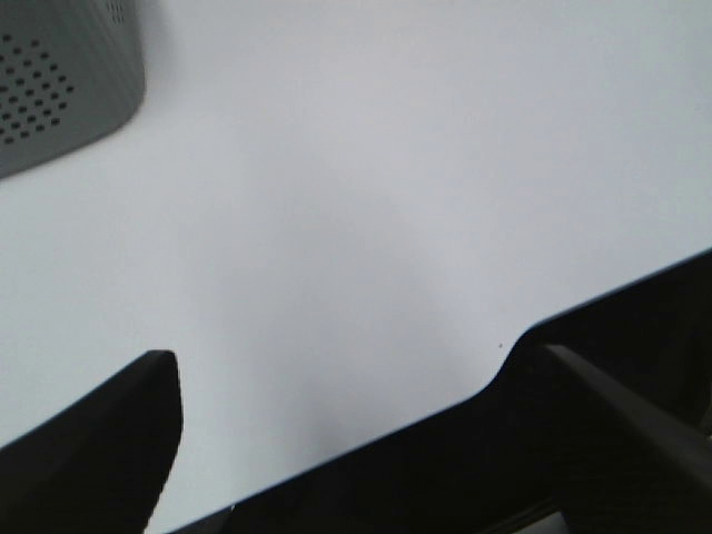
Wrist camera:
Aiming the end effector at the basket located at (62, 82) requires, in the camera image, a move up.
Moving straight along its axis, the tool tip reaches the level of the basket located at (62, 82) after 10.1 inches.
The sideways correction needed to align the end effector with the basket located at (62, 82) is 6.9 inches left.
